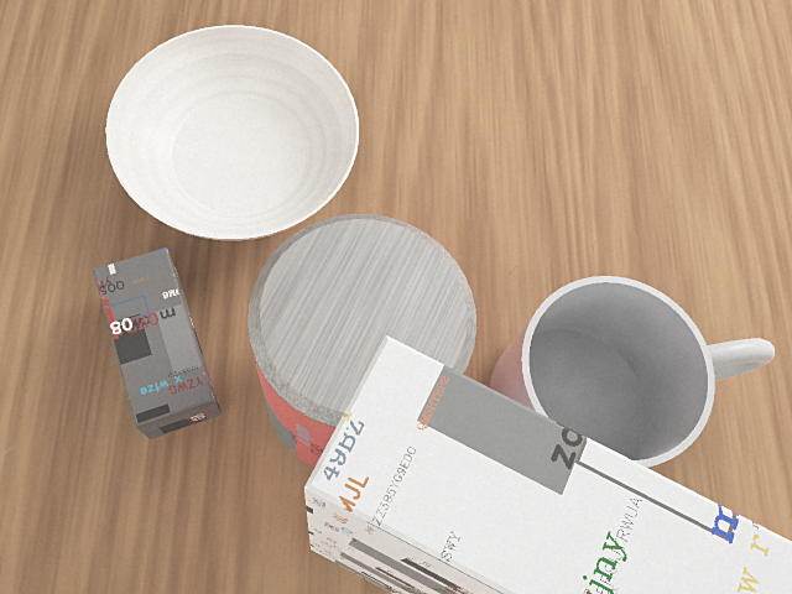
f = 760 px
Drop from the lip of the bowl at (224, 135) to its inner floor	2.5 cm
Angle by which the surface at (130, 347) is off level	0 degrees
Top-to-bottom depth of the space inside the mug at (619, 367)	6.0 cm
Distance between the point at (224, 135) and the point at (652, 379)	23.6 cm
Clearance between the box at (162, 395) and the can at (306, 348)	2.0 cm
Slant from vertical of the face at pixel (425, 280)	90 degrees
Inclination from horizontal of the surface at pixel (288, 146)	0 degrees
